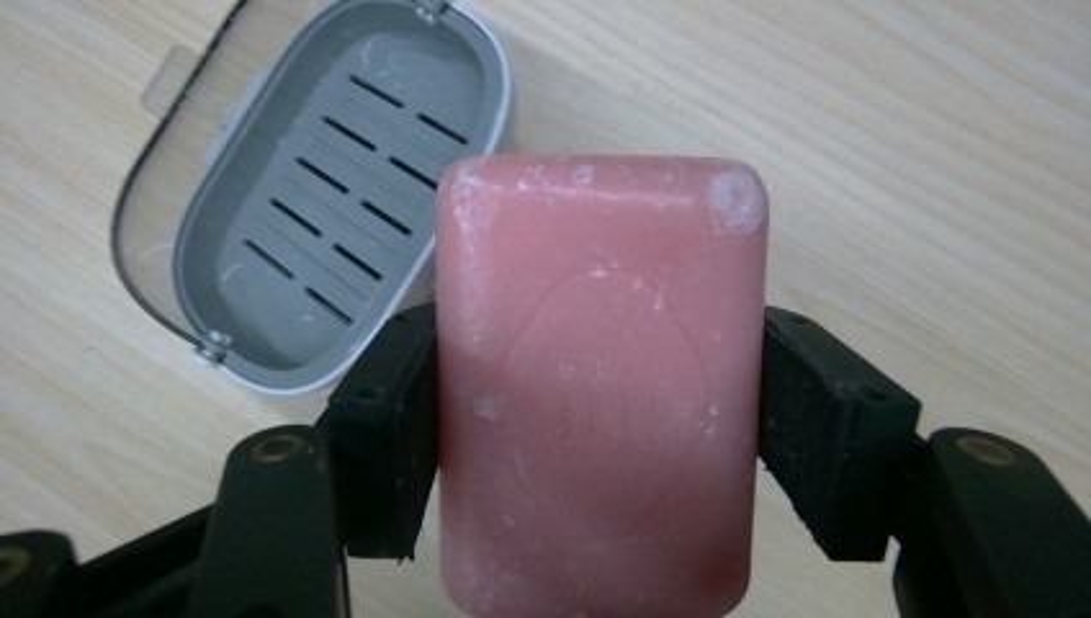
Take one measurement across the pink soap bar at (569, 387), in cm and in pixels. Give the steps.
True size: about 4.8 cm
Endpoints: (441, 387), (757, 387)
Size in the image = 757 - 441 = 316 px
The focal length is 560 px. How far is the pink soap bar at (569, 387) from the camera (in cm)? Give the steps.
Depth = focal length * true size / size in the image = 560 * 4.8 / 316 = 8.5 cm
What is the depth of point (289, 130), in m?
0.191
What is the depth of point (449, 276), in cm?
8.4
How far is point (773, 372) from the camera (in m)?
0.086
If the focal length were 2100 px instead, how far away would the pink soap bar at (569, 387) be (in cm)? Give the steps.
Depth = focal length * true size / size in the image = 2100 * 4.8 / 316 = 31.9 cm
